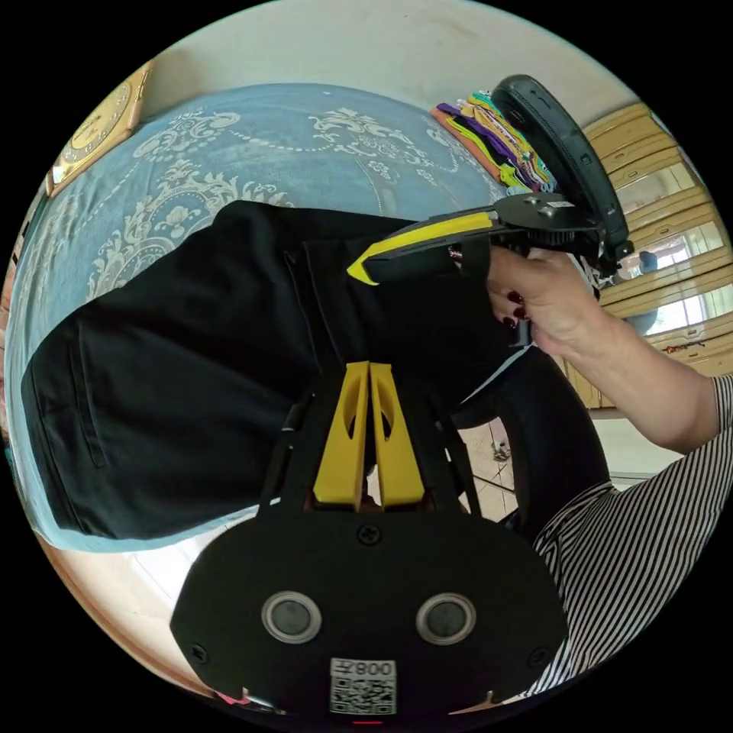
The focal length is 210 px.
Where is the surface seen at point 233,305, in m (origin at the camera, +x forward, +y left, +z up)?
(0.229, 0.169, 0.086)

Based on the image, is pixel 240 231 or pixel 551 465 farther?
pixel 551 465

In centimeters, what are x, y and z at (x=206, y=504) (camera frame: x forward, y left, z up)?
(18.0, 19.0, -15.2)

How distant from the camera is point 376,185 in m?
0.374

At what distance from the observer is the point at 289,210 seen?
0.281m

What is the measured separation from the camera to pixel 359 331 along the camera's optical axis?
0.949 ft

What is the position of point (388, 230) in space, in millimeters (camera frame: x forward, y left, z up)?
(350, -37, 267)

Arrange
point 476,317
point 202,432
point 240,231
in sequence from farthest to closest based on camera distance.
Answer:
point 476,317 → point 240,231 → point 202,432

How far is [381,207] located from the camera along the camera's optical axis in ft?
1.210

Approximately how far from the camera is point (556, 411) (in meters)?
0.434

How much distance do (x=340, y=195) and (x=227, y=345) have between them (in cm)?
35.8

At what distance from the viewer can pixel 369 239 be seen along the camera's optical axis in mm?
327

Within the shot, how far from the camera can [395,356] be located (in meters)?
0.317

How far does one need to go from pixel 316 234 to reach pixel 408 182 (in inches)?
13.56

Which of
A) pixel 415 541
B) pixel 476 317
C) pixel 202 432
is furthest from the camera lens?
pixel 476 317

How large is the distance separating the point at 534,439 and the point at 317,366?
1.910 feet

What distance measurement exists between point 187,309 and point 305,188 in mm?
317

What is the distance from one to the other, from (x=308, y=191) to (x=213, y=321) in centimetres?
31.2

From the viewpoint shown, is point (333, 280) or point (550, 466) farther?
point (550, 466)

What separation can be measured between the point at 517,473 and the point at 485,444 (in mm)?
1008

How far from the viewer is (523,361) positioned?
0.517 metres

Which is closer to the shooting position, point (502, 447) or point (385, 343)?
point (385, 343)

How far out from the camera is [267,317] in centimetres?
24.7
